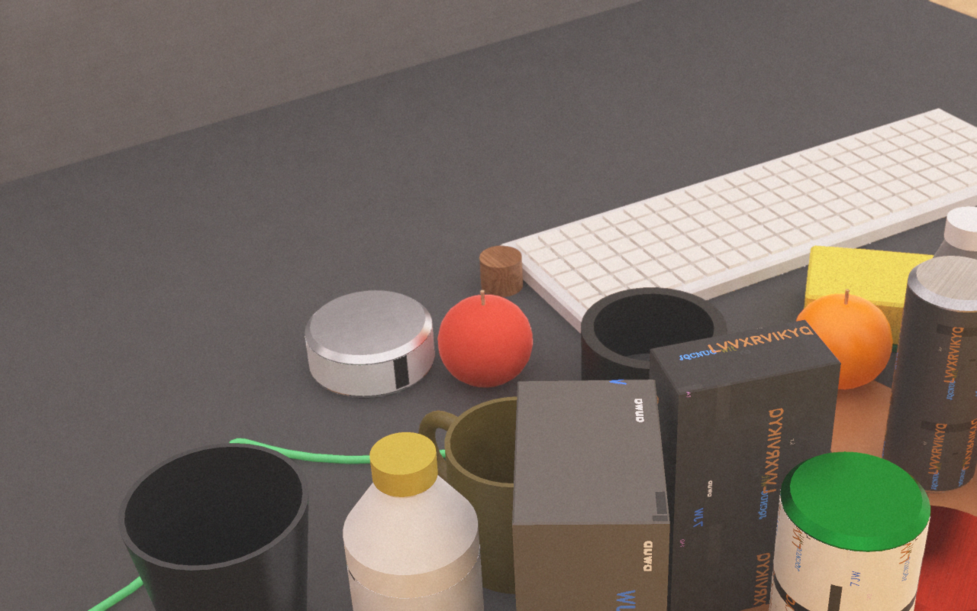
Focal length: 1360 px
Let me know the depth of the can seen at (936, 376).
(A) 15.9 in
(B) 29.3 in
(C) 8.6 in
(B)
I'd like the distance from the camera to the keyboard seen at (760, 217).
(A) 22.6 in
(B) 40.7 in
(B)
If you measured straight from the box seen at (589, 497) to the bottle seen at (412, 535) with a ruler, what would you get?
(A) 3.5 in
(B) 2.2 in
(A)
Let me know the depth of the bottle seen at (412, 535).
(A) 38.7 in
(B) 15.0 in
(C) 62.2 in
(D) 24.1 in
(D)
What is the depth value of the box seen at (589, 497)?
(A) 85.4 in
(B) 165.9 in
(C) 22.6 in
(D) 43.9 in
(C)
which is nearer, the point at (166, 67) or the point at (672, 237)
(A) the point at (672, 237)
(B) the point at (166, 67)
(A)
